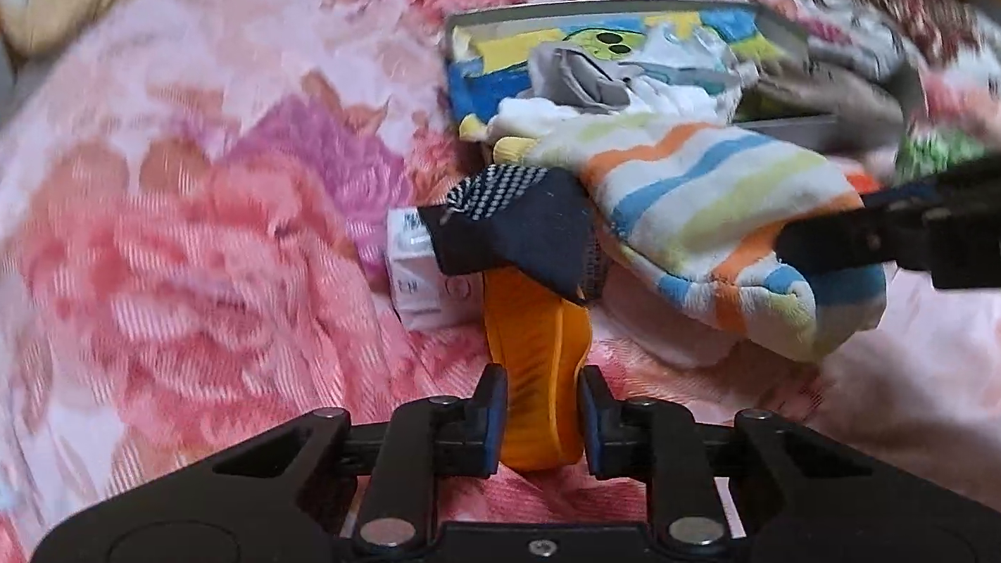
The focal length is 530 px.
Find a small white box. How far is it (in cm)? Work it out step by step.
Pixel: (418, 276)
Edge pixels: (423, 223), (441, 328)
Size in pixels = √((441 - 423)² + (328 - 223)²) = 107 px
True size ≈ 4.6 cm
Distance from the camera = focal length × true size / size in pixels = 530 × 4.6 / 107 = 22.8 cm
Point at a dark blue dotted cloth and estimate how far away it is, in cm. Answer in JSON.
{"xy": [531, 226], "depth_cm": 18.0}
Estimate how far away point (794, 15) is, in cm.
53.4
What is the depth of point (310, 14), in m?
0.473
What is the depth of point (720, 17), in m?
0.523
